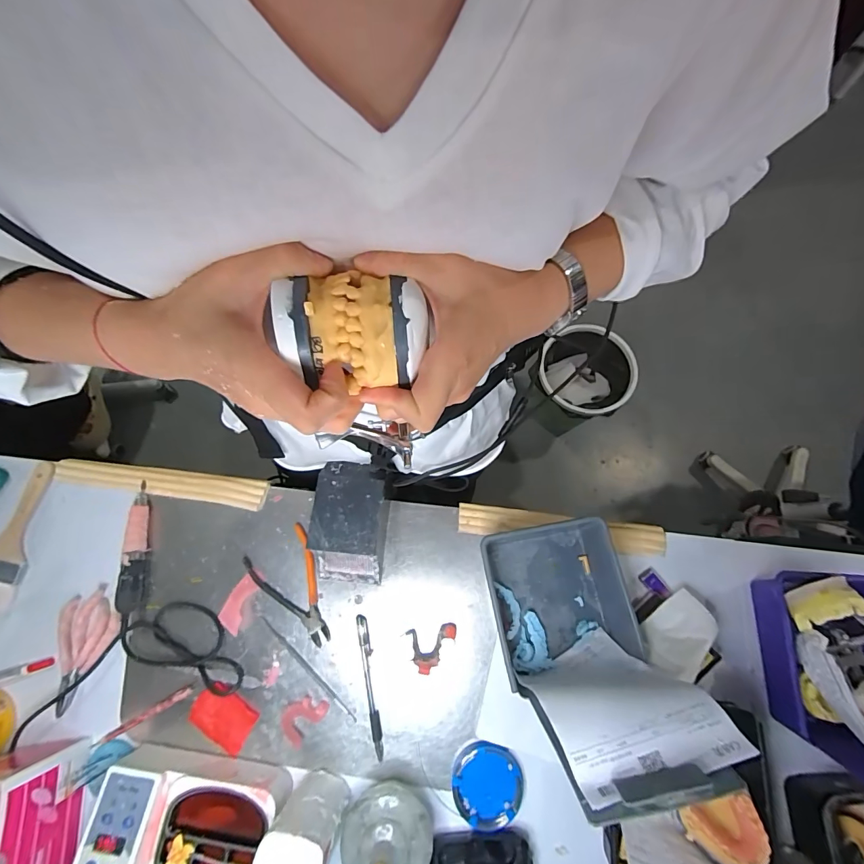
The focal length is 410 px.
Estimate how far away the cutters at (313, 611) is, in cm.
53.8
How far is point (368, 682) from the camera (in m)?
0.50
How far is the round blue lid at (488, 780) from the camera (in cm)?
47.1
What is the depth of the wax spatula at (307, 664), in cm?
51.4
